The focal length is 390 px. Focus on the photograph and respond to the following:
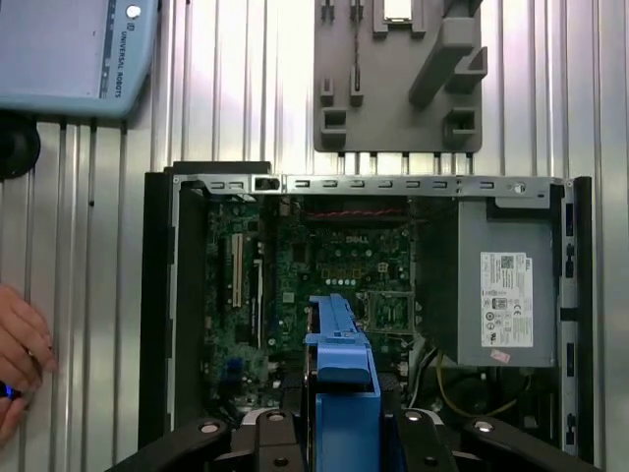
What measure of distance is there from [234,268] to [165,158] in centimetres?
17.3

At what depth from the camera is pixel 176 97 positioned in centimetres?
49.8

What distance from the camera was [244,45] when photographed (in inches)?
19.61

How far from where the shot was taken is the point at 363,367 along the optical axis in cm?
13.1

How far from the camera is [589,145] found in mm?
480

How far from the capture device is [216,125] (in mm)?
495

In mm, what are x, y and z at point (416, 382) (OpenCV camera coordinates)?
(122, 166, 459)

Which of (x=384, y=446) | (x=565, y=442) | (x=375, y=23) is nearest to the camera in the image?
(x=384, y=446)

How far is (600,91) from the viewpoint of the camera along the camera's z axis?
48.3 cm

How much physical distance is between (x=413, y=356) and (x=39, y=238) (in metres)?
0.494

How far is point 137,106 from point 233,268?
0.244m

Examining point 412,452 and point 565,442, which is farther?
point 565,442

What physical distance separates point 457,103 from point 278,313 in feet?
1.110

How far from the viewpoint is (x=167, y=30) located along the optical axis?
501 millimetres

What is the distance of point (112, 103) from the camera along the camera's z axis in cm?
46.0

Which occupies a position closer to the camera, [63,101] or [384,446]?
[384,446]

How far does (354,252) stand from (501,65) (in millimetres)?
304

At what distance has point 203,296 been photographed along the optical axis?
45.5 centimetres

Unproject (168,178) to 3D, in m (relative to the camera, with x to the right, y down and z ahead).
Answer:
(-0.118, -0.052, 0.318)

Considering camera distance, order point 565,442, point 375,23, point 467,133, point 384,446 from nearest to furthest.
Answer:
point 384,446, point 565,442, point 467,133, point 375,23

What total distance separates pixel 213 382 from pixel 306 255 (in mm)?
186

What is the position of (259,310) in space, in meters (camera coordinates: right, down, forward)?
(-0.054, 0.069, 0.396)
